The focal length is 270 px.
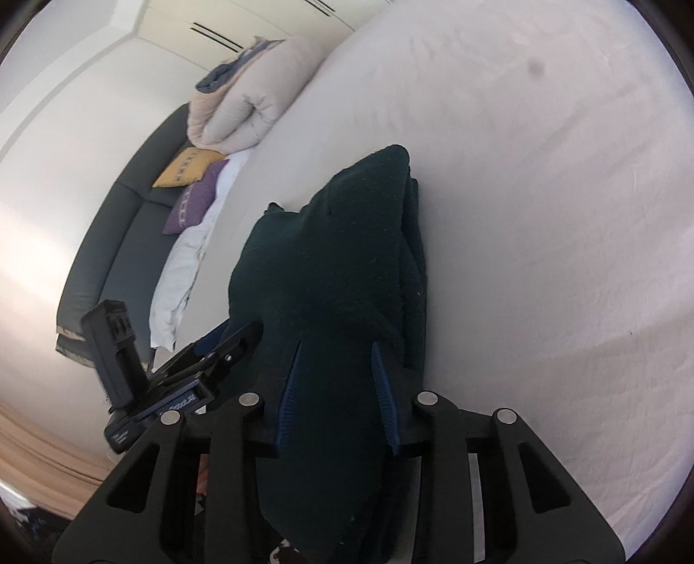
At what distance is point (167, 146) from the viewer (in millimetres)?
1309

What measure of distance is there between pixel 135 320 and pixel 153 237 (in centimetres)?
44.9

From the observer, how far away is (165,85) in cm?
147.2

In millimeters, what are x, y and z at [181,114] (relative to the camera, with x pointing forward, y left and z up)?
(1404, 1103, 1238)

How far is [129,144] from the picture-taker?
1317mm

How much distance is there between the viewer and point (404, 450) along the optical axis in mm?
62

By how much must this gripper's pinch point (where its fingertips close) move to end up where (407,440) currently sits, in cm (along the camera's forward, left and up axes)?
(-6.6, -1.9, -0.5)

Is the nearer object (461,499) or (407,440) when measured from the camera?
(461,499)

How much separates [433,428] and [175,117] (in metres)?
2.144

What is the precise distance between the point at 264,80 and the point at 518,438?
1018mm

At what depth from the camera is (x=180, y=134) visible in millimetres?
1367

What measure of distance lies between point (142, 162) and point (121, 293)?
2.669 feet

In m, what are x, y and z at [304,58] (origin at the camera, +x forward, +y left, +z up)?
(0.747, 0.116, 0.873)

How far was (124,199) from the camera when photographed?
1.123 m

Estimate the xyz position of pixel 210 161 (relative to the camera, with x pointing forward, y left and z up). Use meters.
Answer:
(1.036, 0.569, 0.573)

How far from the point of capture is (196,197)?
36.92 inches

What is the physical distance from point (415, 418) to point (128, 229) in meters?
1.607

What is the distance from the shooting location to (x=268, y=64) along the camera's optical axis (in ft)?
2.240

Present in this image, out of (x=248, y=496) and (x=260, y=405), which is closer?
(x=248, y=496)

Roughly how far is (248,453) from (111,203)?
1.684 meters

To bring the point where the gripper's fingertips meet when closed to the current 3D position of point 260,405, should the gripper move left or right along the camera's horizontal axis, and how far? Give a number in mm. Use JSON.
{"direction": "left", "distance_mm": 23}

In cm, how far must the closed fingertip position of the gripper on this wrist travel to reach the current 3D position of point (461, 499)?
9.3

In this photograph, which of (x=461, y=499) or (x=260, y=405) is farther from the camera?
(x=260, y=405)

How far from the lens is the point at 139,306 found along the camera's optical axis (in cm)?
111.8
